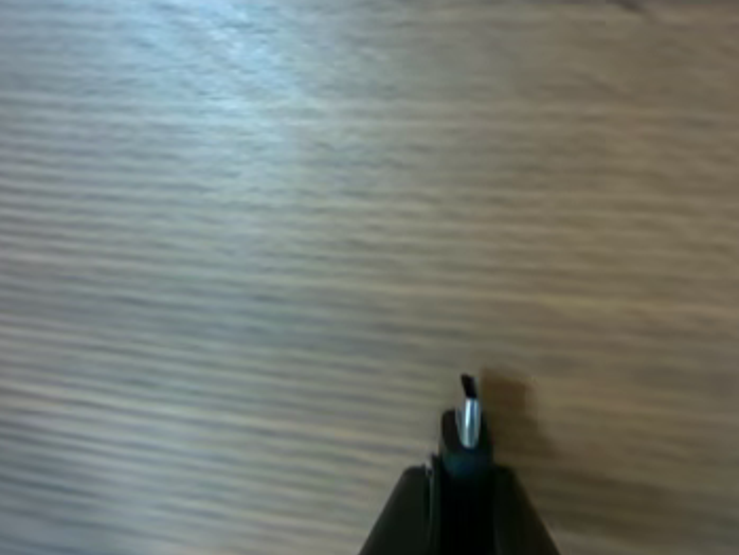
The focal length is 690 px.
Input: What is the true 3D distance from point [401, 505] to point [369, 49]?
Output: 5.7 cm
Input: how far is it point [636, 473] to point [596, 390]
Output: 1.3 cm
Input: what depth is point [401, 505] at
Output: 8.1 cm
Input: How far into the scene is point [325, 109], counting from the camera?
Output: 9.3 cm
Input: Say how far point [623, 327] is from point [733, 428].
Output: 2.0 cm
Input: How far away from the viewer does point [596, 390] sit?
Output: 9.0 cm
Input: What's the depth of point [636, 473] in this frame?
Output: 9.2 cm
